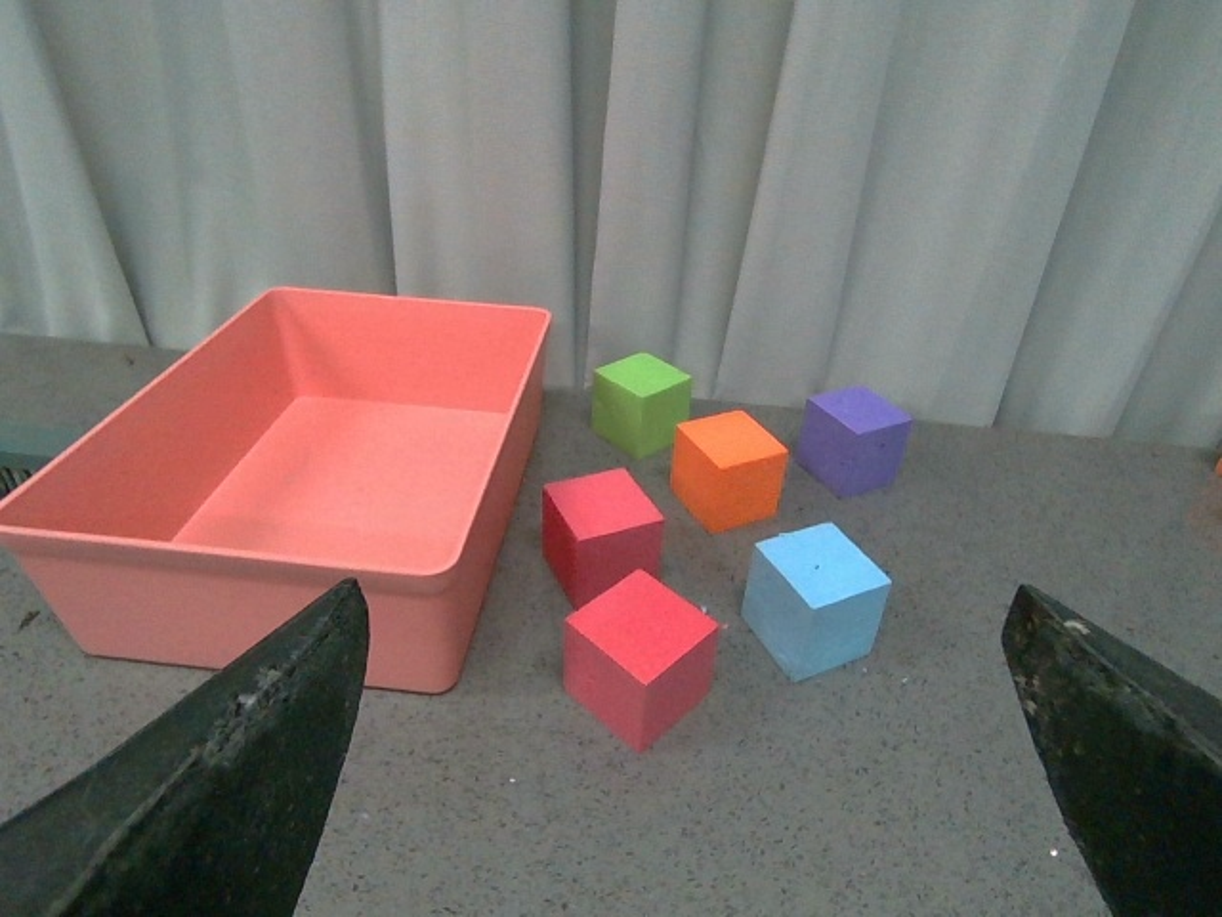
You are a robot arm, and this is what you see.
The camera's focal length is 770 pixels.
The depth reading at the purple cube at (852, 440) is 23.1 inches.
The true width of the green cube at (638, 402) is 3.2 inches.
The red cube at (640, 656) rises 2.3 inches from the table.
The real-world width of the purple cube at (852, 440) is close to 3.1 inches.
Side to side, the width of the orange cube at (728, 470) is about 3.2 inches.
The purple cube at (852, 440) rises 2.4 inches from the table.
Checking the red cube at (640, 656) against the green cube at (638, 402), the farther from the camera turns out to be the green cube.
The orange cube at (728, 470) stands 2.5 inches high.
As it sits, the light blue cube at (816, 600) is 2.5 inches tall.
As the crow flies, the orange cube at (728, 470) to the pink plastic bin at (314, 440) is 13.6 inches.
